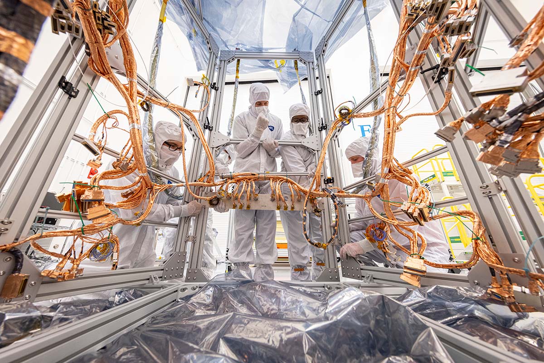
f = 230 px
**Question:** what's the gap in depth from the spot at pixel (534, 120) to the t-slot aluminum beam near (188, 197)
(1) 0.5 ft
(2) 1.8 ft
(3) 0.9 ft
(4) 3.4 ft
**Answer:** 4

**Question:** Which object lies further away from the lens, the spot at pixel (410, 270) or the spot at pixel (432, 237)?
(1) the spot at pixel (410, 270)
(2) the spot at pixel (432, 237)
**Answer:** 2

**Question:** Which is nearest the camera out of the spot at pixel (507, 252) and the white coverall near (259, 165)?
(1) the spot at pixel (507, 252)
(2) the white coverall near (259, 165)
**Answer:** 1

